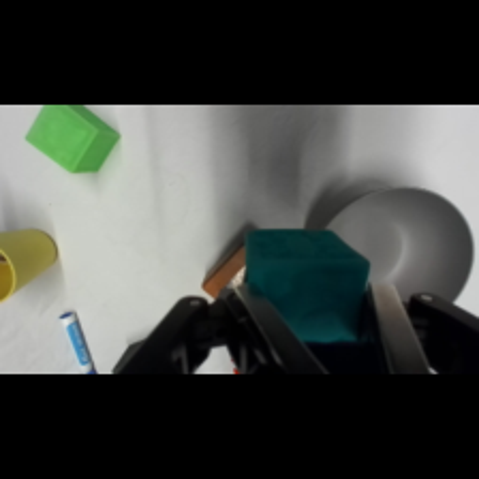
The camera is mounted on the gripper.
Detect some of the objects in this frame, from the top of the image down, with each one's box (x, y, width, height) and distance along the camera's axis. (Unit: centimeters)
green block: [26, 105, 94, 68]; 26.5 cm
gray bowl: [327, 188, 146, 114]; 33.1 cm
yellow cup: [0, 229, 58, 73]; 29.1 cm
green block: [246, 231, 124, 113]; 11.2 cm
brown wooden block: [203, 246, 43, 53]; 31.7 cm
blue and white marker: [60, 312, 36, 62]; 36.8 cm

